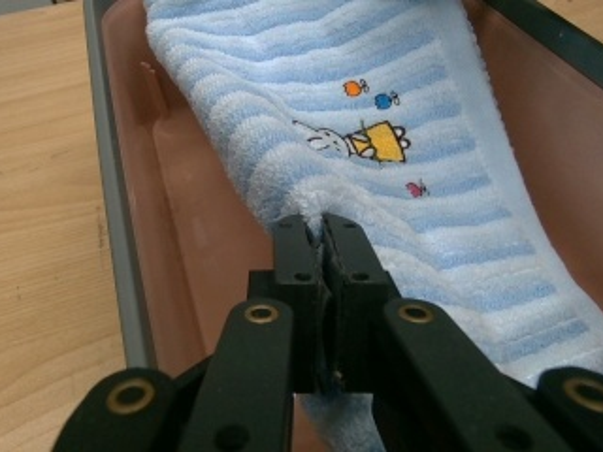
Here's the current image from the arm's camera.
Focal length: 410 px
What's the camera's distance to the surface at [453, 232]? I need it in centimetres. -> 17.9 centimetres
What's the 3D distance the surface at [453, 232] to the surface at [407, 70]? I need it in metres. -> 0.084 metres
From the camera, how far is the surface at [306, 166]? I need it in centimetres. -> 13.6 centimetres
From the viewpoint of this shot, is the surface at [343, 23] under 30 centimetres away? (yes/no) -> yes
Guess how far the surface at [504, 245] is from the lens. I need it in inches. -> 7.0 inches
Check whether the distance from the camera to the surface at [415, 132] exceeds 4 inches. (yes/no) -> yes
